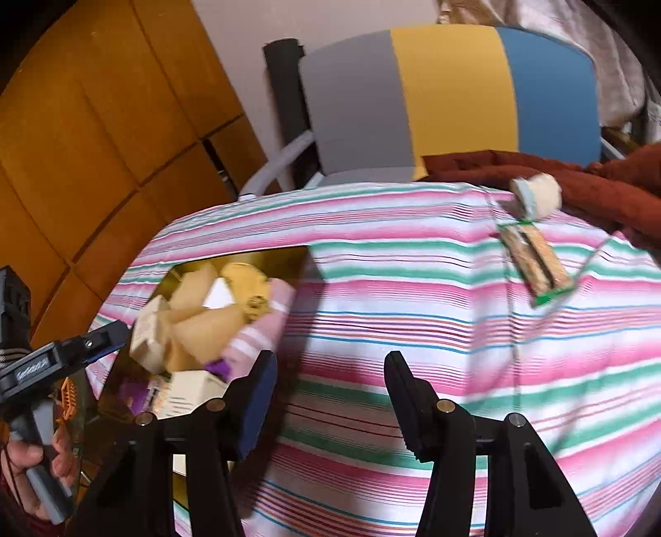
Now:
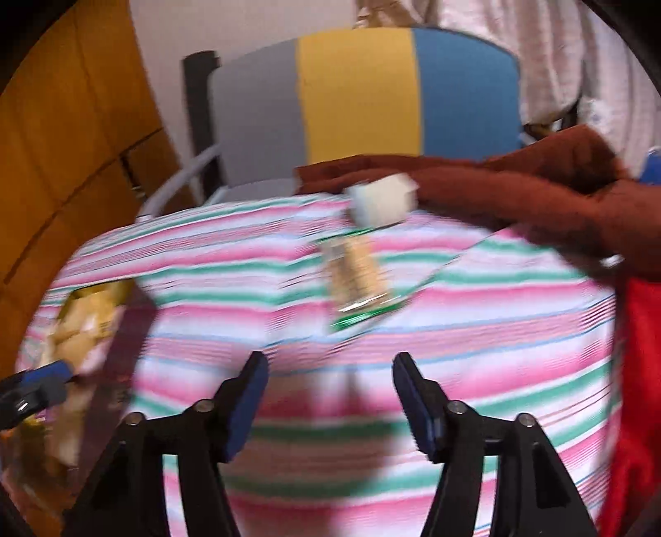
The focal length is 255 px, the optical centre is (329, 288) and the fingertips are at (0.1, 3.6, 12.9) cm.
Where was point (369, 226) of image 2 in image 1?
[528, 218]
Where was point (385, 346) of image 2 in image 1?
[570, 322]
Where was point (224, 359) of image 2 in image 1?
[428, 336]
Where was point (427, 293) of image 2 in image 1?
[587, 280]
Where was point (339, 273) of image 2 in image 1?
[530, 257]
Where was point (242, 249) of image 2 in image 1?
[416, 228]
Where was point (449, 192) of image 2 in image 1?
[582, 195]
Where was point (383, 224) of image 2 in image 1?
[536, 218]
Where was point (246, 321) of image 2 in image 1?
[445, 297]
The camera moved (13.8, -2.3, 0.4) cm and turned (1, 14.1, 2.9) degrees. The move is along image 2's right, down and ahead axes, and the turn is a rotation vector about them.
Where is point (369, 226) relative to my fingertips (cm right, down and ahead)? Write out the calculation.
In image 1: (528, 218)
Lens distortion: too large to triangulate
Depth by eye ≈ 28.5 cm
Right of the camera ≈ 4.6 cm
Down from the camera ≈ -7.2 cm
From the fingertips = (right, down, depth) - fingertips = (4.6, -7.2, 28.5) - (0.1, 3.6, 12.9) = (4.5, -10.8, 15.6) cm
Between the fingers? no
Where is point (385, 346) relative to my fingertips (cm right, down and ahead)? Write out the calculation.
In image 1: (570, 322)
Lens distortion: too large to triangulate
Depth by eye ≈ 20.0 cm
Right of the camera ≈ 4.5 cm
Down from the camera ≈ 4.7 cm
From the fingertips = (right, down, depth) - fingertips = (4.5, 4.7, 20.0) - (0.1, 3.6, 12.9) = (4.4, 1.1, 7.1) cm
Between the fingers? no
